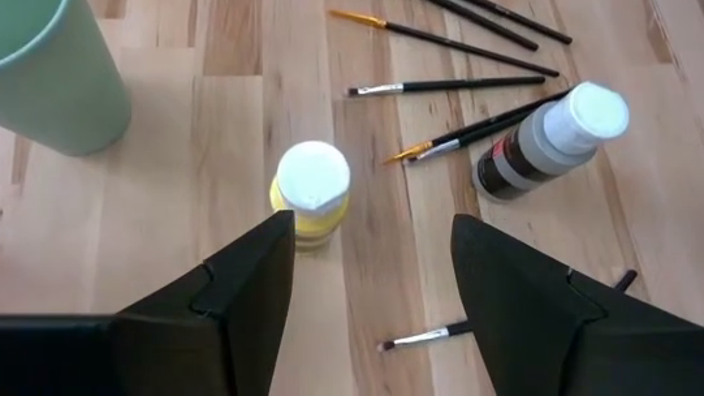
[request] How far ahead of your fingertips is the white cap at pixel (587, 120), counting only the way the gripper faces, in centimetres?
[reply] 7.9 centimetres.
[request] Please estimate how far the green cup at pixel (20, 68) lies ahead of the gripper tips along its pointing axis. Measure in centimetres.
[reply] 6.3 centimetres.
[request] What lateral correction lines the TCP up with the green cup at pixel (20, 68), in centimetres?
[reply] 13.2 centimetres left.
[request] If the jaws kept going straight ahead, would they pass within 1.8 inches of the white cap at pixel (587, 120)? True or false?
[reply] False.
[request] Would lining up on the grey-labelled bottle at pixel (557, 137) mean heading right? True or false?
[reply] True.
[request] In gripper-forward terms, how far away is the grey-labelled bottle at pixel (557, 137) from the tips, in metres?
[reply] 0.090 metres.
